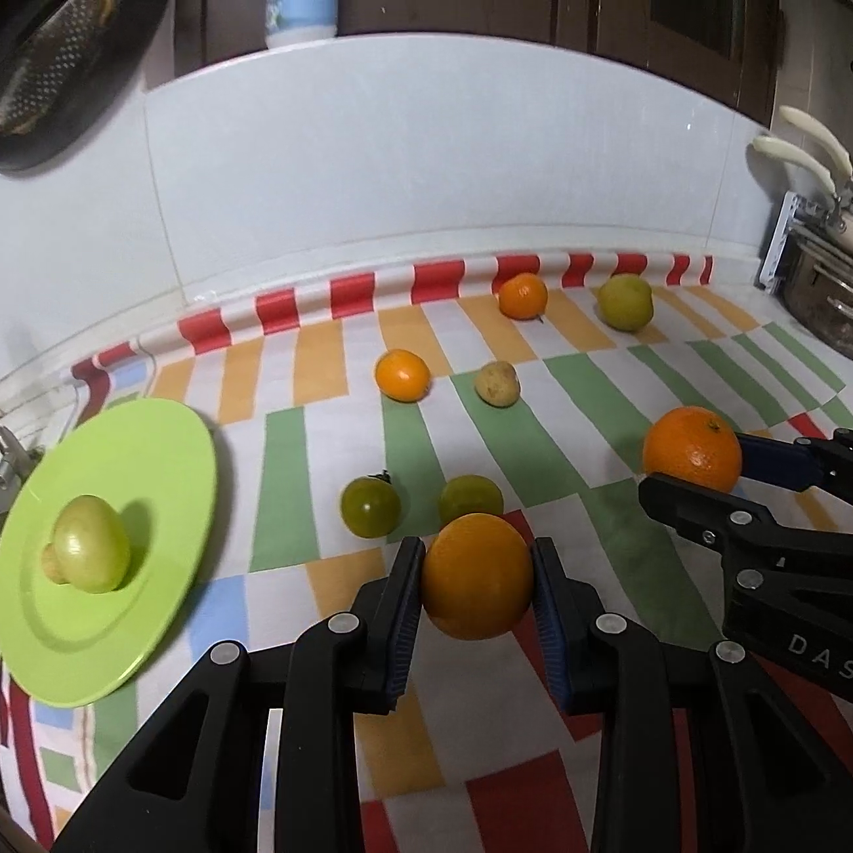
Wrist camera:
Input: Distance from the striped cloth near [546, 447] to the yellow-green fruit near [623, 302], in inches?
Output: 6.3 in
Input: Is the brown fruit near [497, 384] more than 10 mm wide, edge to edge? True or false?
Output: true
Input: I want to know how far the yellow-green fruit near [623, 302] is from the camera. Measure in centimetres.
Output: 30.0 cm
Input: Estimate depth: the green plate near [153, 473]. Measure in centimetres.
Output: 19.1 cm
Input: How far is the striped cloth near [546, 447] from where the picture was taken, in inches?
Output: 8.9 in
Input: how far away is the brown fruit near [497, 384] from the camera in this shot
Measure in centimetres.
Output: 23.5 cm
